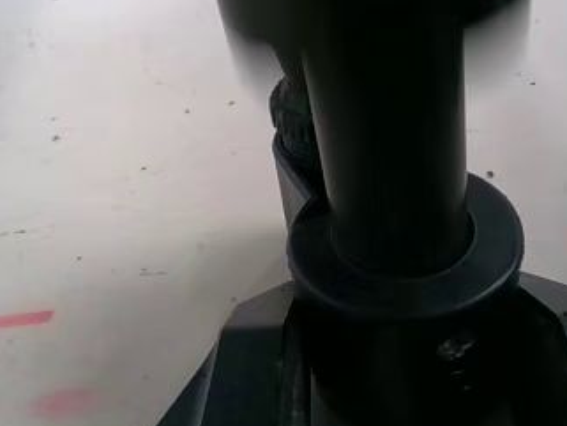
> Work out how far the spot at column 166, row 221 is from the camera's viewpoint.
13.1 cm
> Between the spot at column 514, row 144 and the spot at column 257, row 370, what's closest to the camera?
The spot at column 257, row 370
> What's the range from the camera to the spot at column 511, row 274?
7.6 cm
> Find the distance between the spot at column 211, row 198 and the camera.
13.3 cm
